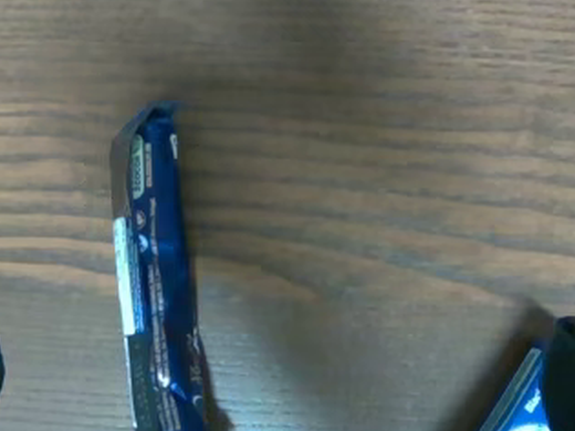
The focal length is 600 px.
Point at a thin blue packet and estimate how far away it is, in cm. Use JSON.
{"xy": [154, 267], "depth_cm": 21.3}
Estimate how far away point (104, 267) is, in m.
0.241
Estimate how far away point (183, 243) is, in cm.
22.5
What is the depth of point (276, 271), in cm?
23.8
